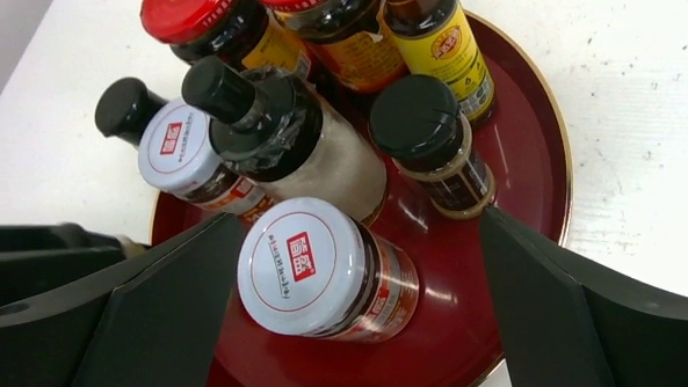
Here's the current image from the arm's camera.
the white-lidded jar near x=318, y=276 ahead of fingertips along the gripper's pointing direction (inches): 0.3
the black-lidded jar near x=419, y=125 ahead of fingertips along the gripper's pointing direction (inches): 2.2
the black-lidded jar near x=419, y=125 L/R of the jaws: right
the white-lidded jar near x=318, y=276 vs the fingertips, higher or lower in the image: lower
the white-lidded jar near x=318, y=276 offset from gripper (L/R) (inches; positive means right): -0.7
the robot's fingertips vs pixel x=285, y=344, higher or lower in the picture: higher
